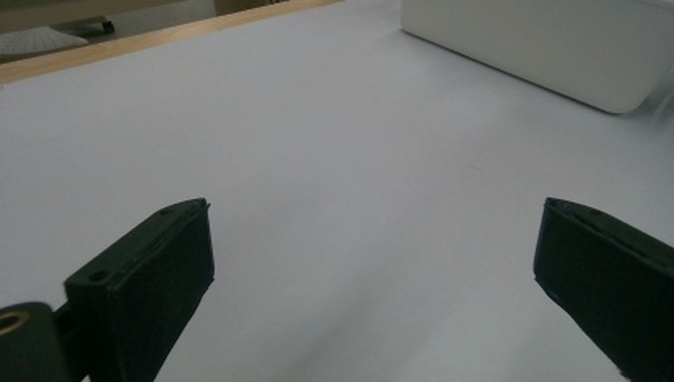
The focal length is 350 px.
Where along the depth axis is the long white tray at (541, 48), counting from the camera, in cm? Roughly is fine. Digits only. 32
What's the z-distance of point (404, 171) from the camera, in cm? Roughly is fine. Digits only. 24
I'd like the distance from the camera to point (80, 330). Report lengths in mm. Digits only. 56
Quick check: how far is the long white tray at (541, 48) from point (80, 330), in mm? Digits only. 387
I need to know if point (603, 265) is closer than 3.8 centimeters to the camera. no
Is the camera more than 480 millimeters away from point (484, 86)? no
